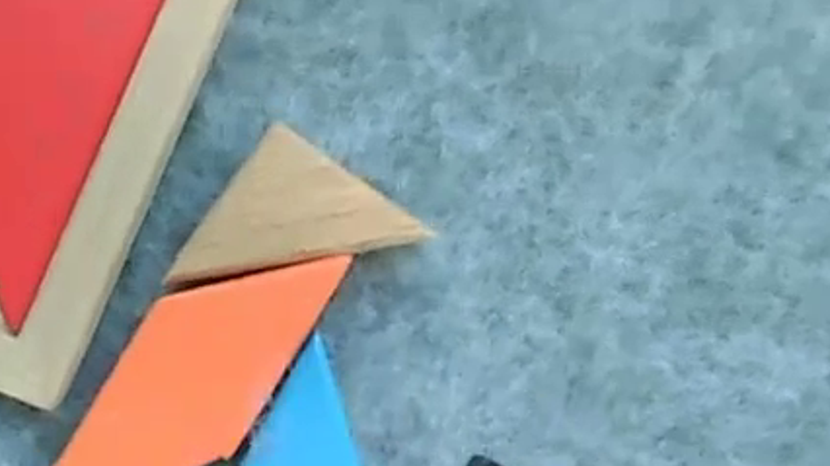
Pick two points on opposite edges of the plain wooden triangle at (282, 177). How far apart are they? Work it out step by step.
Actual span: about 2.3 cm
Edges: (272, 126), (299, 262)
Span in pixels = sqrt((299 - 272)^2 + (262 - 126)^2) = 139 px
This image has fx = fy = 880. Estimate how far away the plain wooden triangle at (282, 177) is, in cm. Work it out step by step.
Distance from the camera = focal length * actual span / span in pixels = 880 * 2.3 / 139 = 14.6 cm
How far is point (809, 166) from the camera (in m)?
0.158
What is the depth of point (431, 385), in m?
0.160
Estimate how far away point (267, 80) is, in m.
0.155
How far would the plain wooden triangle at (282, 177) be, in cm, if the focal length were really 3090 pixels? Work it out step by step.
Distance from the camera = focal length * actual span / span in pixels = 3090 * 2.3 / 139 = 51.1 cm
